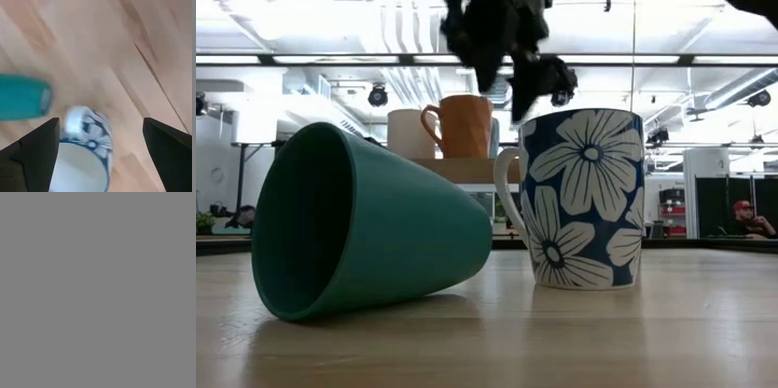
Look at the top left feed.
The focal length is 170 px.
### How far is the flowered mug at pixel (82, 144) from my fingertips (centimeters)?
Approx. 8.5 centimeters.

